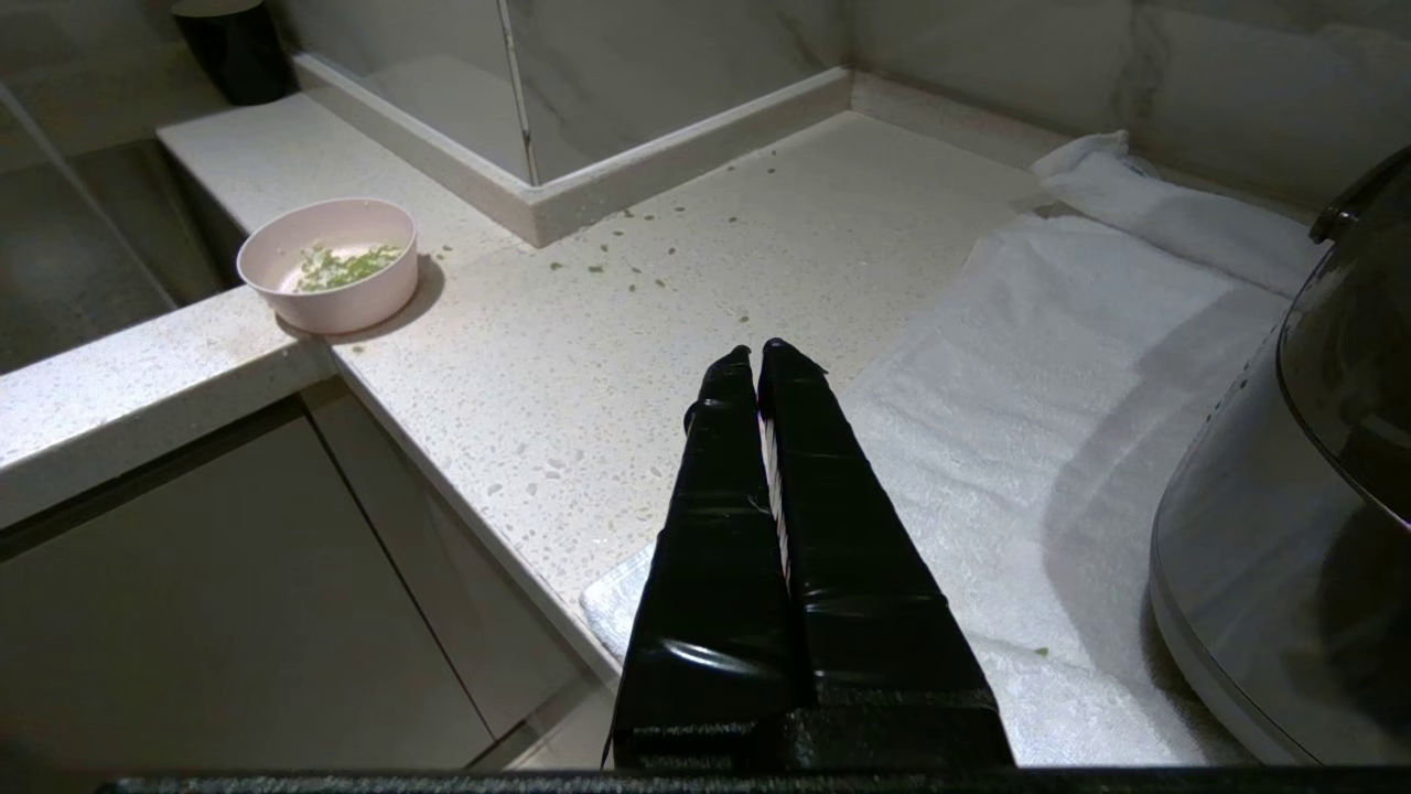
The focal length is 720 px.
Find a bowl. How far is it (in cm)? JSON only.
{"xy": [345, 224], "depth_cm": 54.9}
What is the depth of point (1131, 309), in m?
0.49
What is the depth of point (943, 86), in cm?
70.7
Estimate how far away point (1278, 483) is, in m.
0.24
